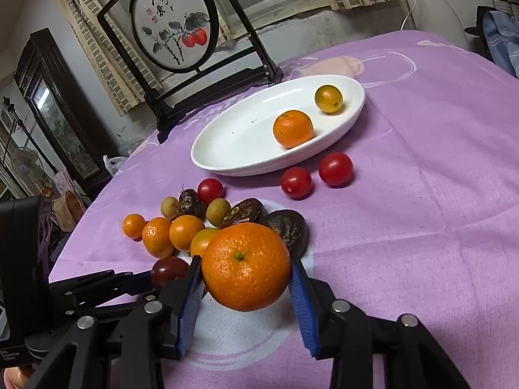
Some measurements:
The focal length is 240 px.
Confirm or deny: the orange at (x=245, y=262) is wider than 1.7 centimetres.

yes

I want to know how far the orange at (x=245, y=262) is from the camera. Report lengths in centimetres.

10.2 centimetres

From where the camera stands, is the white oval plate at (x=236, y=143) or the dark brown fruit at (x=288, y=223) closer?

the dark brown fruit

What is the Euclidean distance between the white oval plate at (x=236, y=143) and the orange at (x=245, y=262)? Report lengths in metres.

0.276 metres

